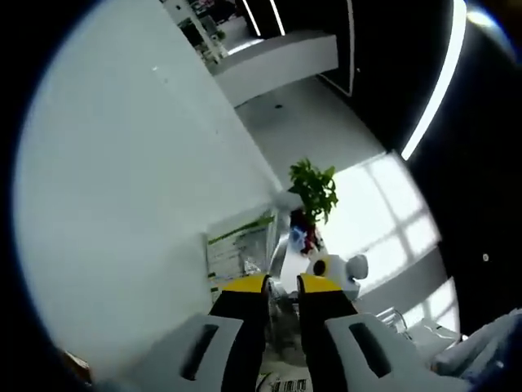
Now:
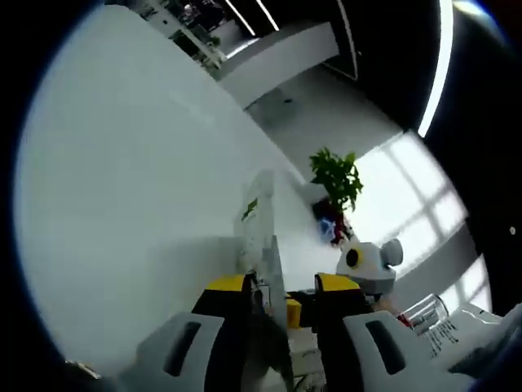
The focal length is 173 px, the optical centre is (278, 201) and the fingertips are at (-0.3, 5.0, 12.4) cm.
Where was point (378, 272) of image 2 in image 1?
[343, 283]
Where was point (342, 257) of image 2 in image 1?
[310, 267]
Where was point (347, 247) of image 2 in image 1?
[316, 258]
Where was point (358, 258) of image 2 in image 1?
[325, 269]
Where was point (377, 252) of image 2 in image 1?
[343, 265]
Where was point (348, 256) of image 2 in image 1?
[316, 266]
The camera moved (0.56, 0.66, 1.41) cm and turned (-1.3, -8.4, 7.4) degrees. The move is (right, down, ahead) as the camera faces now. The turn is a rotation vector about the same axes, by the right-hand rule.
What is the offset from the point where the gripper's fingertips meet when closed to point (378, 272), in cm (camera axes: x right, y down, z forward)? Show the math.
In image 1: (343, 283)
Lens distortion: too large to triangulate
Depth: about 15.9 cm
Right of the camera: about 11.2 cm
Down from the camera: about 7.9 cm
From the fingertips = (right, down, depth) - fingertips = (11.2, 7.9, 15.9) - (-0.3, 5.0, 12.4) = (11.5, 2.9, 3.5) cm
Between the fingers? no
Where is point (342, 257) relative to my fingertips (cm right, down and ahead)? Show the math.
In image 1: (310, 267)
Lens distortion: small
Without the rotation = (310, 267) rotated by (1.3, 8.4, -7.4) degrees = (345, 259)
Shift in x = 345 - 342 = 3 px, too small to triangulate
Depth: about 20.8 cm
Right of the camera: about 8.5 cm
Down from the camera: about 7.3 cm
From the fingertips = (right, down, depth) - fingertips = (8.5, 7.3, 20.8) - (-0.3, 5.0, 12.4) = (8.8, 2.3, 8.4) cm
Between the fingers? no
